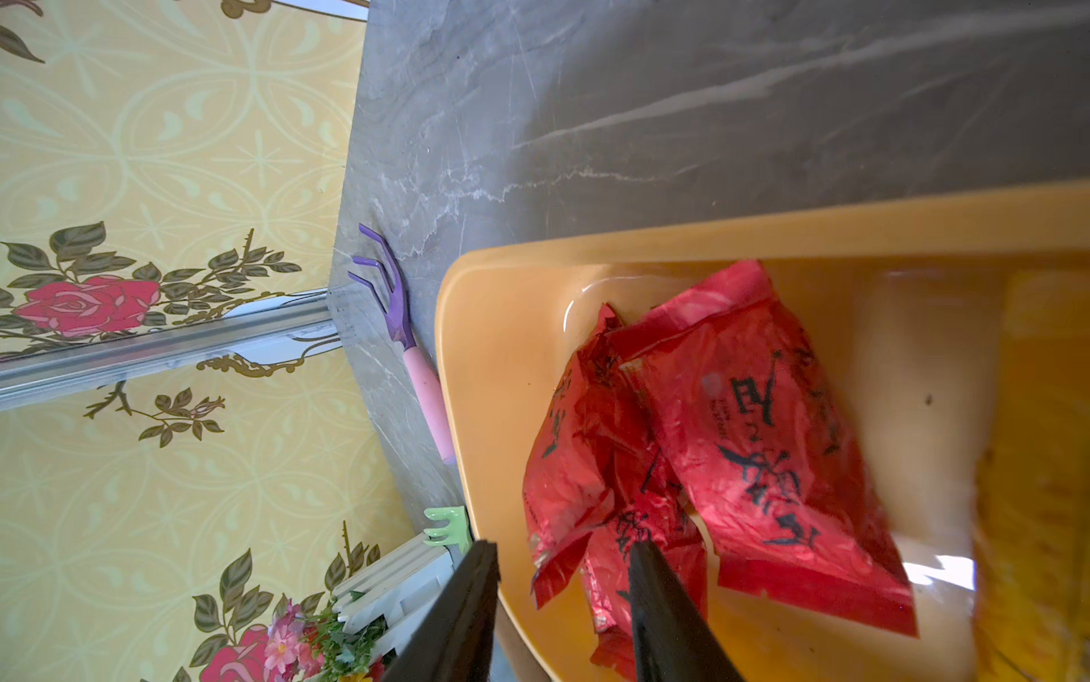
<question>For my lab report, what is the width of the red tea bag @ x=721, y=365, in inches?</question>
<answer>~1.8 in</answer>
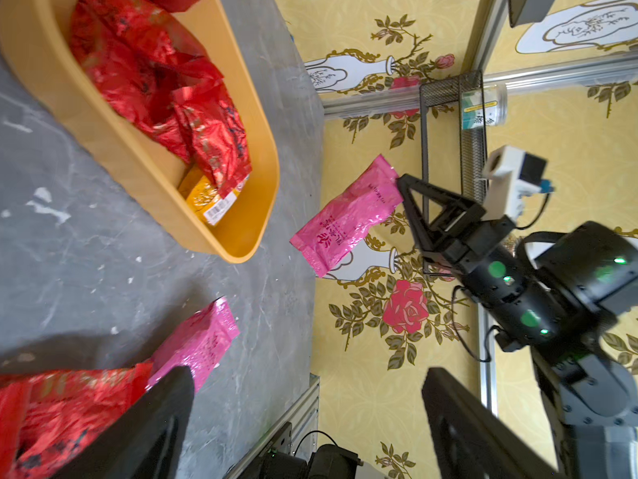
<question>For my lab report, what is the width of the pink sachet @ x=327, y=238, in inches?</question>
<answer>~2.1 in</answer>
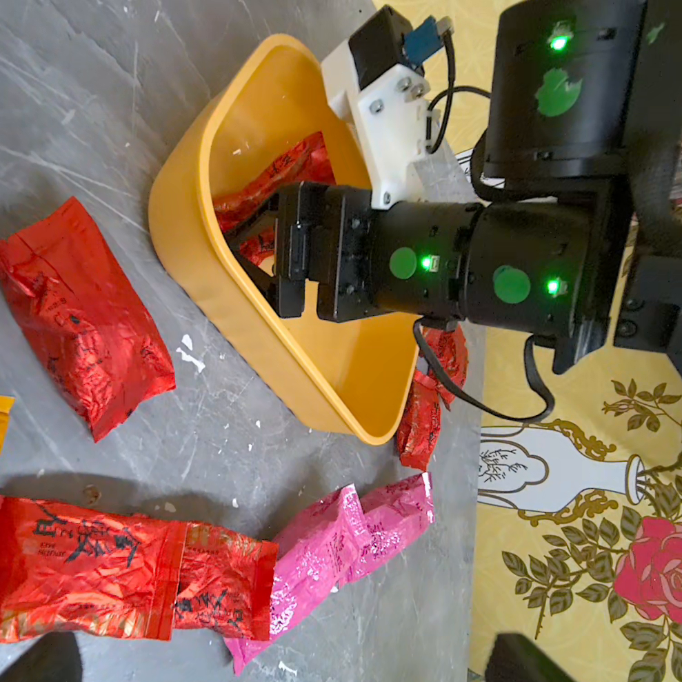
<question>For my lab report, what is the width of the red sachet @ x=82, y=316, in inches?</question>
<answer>~2.1 in</answer>
